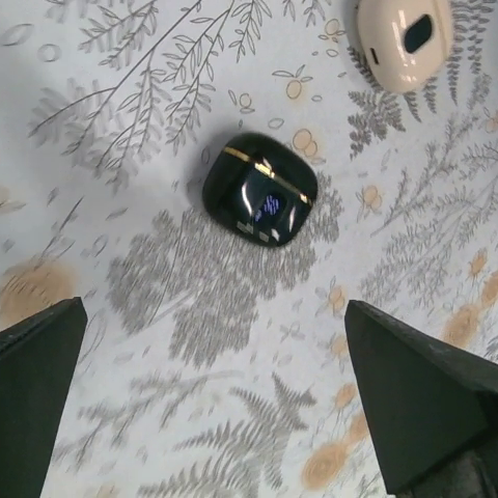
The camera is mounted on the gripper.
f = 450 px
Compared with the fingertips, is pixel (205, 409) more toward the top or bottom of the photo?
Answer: Bottom.
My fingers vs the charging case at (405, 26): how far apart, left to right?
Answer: Right by 0.085m.
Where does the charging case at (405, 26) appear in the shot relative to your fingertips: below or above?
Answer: Above.
